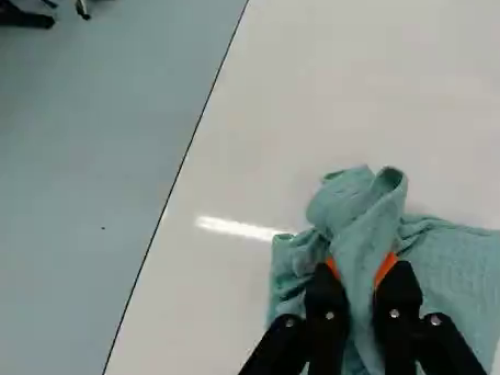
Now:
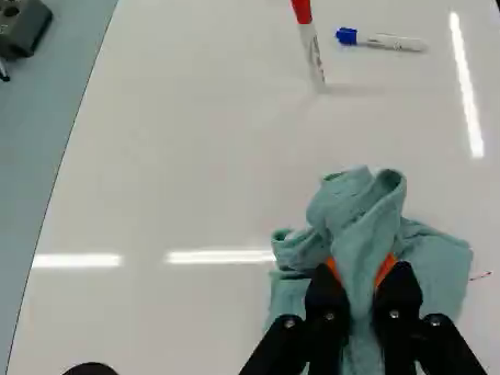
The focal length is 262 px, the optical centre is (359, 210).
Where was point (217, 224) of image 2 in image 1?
hidden
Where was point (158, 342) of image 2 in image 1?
out of view
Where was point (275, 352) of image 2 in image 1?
on the gripper
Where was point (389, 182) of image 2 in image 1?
moved
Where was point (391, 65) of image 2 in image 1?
out of view
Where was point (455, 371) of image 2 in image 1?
on the gripper
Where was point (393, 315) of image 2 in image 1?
on the gripper
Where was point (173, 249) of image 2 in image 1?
hidden
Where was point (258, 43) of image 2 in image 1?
[453, 40]
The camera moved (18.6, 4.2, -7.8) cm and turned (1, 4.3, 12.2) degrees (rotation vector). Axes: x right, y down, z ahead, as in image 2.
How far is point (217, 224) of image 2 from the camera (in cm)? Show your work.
Match in image 1: hidden, so can't triangulate
Estimated depth ≈ 28.7 cm
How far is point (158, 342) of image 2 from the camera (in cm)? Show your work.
Match in image 1: out of view, so can't triangulate
Estimated depth ≈ 25.0 cm
